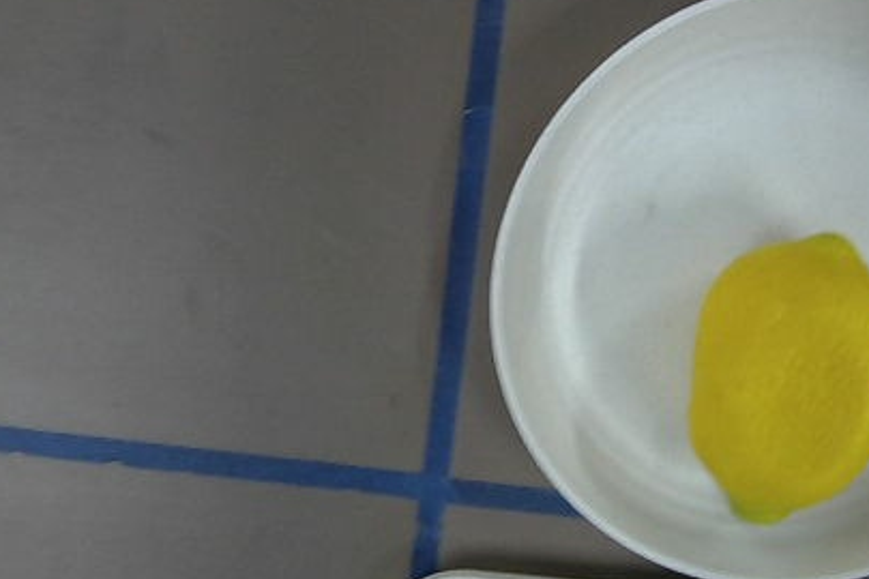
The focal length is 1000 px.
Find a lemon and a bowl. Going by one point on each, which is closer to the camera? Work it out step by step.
Lemon: at (801, 331), depth ≈ 29.4 cm
Bowl: at (786, 110), depth ≈ 33.4 cm
Depths: 29.4 < 33.4
Answer: lemon
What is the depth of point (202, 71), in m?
0.34
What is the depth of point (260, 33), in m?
0.34
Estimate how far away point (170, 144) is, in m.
0.34
